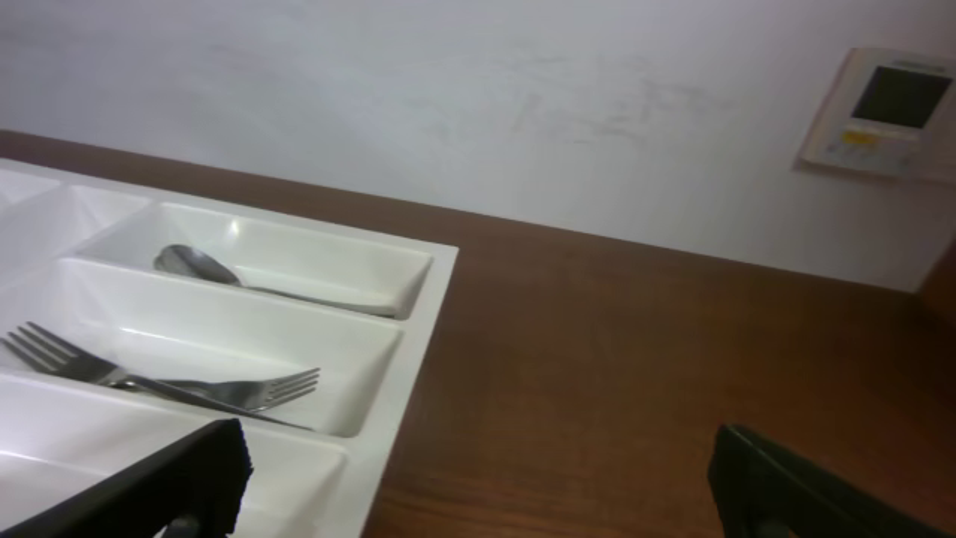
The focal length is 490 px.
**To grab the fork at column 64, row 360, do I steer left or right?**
Should be left.

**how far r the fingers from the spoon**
Something like 0.393 meters.

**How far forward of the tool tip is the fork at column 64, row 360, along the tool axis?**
Something like 0.173 meters.

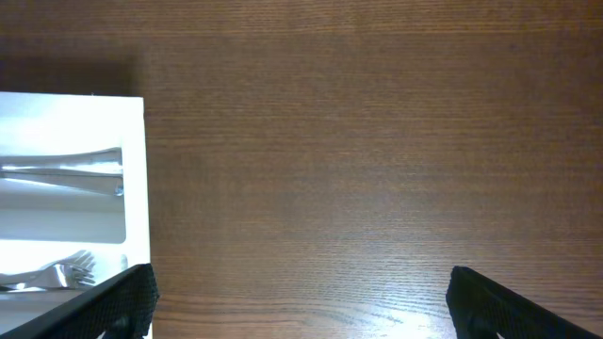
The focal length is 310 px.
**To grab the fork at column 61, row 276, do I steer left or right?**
Should be left.

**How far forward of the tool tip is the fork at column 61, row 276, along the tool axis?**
Something like 0.146 meters.

